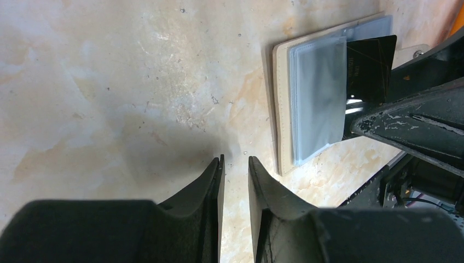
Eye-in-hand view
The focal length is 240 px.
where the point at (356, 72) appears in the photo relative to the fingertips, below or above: above
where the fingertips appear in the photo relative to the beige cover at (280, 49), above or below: below
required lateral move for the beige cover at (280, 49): right
